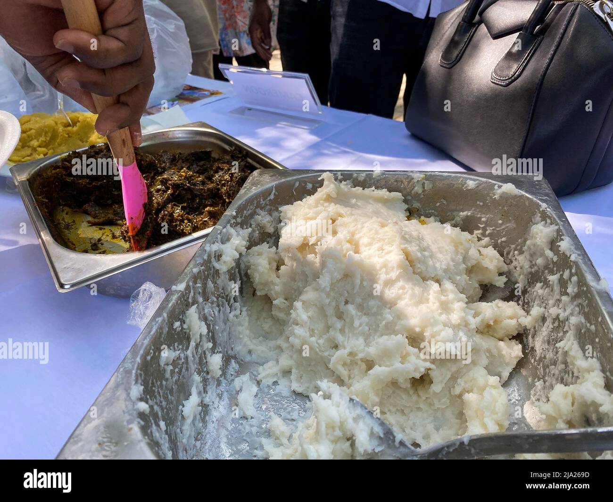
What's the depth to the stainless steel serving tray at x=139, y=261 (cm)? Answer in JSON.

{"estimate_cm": 58.4}

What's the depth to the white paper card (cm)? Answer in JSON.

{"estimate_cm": 98.7}

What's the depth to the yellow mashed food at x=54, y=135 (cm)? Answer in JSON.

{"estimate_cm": 85.2}

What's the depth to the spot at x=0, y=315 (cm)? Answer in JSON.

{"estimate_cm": 61.7}

